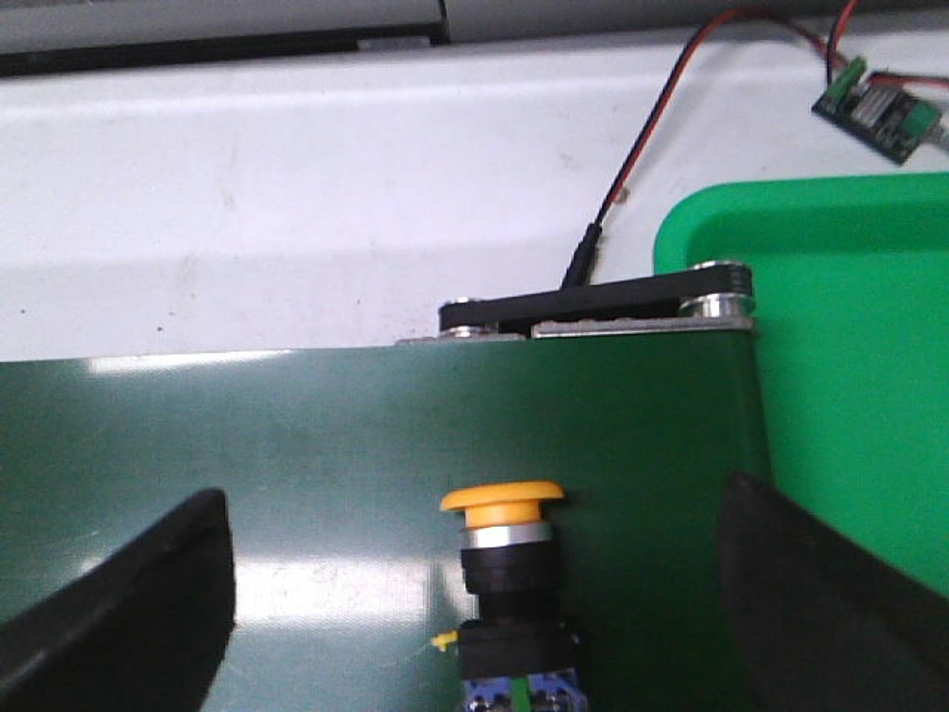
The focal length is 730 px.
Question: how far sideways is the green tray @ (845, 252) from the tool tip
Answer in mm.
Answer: right: 162 millimetres

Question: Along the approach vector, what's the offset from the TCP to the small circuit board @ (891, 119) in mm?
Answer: around 259 millimetres

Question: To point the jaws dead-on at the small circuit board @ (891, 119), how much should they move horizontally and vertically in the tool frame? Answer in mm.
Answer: right: 191 millimetres, then up: 46 millimetres

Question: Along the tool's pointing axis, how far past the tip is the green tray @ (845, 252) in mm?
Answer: around 223 millimetres

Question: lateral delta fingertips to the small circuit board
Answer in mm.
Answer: right: 191 millimetres

